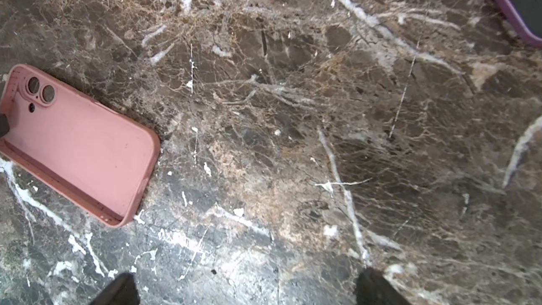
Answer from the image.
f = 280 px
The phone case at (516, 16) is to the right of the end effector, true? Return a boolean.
True
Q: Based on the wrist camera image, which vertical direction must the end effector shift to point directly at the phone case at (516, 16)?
Direction: up.
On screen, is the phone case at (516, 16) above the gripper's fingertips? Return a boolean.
True.
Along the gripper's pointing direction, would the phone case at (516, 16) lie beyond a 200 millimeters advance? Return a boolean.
False
